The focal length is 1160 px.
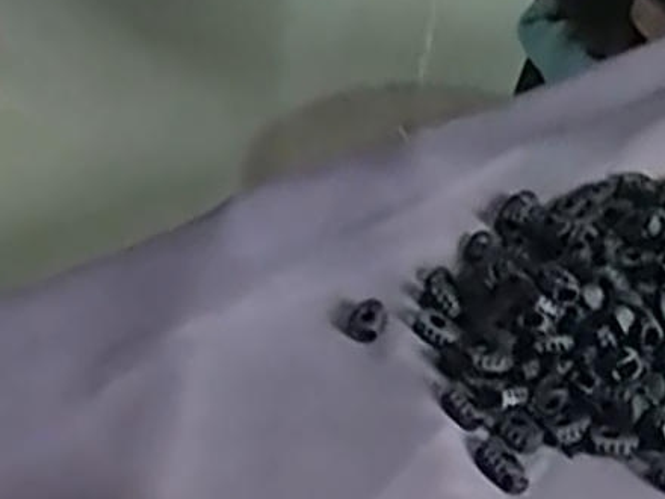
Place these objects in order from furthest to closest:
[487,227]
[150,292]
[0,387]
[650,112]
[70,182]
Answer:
1. [70,182]
2. [650,112]
3. [487,227]
4. [150,292]
5. [0,387]

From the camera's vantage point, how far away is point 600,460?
19.50 inches

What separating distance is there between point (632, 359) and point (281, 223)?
0.188 meters

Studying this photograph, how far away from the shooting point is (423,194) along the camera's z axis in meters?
0.628

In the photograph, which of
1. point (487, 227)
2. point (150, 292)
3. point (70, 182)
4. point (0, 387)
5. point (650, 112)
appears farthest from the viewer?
point (70, 182)

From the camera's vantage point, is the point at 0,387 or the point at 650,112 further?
the point at 650,112

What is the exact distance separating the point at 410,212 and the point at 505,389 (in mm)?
138

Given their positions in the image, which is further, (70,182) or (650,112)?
(70,182)

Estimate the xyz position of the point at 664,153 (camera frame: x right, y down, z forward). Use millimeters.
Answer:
(204, -59, 701)

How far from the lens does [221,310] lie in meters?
0.544

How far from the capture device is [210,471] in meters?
0.469

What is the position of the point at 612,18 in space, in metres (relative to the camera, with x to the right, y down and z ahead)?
(0.287, -0.236, 1.172)

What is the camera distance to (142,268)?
0.562m

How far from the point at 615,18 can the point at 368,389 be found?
0.767 meters

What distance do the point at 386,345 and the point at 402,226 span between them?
8.7cm

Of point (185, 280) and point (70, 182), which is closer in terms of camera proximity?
point (185, 280)

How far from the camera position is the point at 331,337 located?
54.5 cm

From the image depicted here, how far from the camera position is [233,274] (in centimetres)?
56.1

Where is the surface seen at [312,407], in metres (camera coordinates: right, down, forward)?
(-0.009, 0.069, 0.505)

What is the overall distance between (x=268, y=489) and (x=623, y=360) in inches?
6.77

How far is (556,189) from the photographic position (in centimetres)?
65.6

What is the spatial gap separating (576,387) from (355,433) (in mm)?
103

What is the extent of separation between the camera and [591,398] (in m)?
0.508
